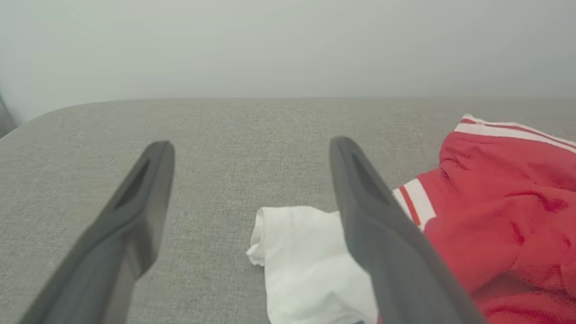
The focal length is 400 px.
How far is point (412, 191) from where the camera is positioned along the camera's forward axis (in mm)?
266

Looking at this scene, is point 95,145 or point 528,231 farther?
point 95,145

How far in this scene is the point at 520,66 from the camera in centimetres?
57.2

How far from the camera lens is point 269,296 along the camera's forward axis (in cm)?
21.9

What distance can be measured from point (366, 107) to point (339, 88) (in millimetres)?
218

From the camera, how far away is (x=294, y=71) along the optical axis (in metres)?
0.61

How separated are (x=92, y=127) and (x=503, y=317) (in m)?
0.40

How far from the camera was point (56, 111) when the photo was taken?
1.564 ft

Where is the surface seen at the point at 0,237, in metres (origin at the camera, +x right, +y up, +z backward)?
(-0.208, -0.055, -0.277)

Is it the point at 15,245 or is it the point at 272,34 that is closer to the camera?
the point at 15,245

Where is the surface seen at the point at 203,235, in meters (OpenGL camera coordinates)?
(-0.057, -0.048, -0.265)

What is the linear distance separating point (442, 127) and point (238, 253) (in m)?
0.23

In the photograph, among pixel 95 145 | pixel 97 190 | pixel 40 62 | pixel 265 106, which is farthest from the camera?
pixel 40 62

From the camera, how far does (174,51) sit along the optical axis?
2.023 ft

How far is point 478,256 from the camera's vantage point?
210 millimetres

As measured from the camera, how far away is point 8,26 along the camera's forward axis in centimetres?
62.0

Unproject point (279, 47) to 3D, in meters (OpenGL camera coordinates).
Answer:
(-0.013, 0.178, -0.594)

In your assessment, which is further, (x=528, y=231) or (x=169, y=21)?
(x=169, y=21)

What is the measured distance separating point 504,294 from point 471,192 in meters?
0.06

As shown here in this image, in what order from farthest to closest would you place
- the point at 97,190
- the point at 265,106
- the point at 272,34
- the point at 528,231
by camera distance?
the point at 272,34 > the point at 265,106 > the point at 97,190 > the point at 528,231

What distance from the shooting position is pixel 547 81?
58.1 cm

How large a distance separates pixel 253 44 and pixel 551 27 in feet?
1.40
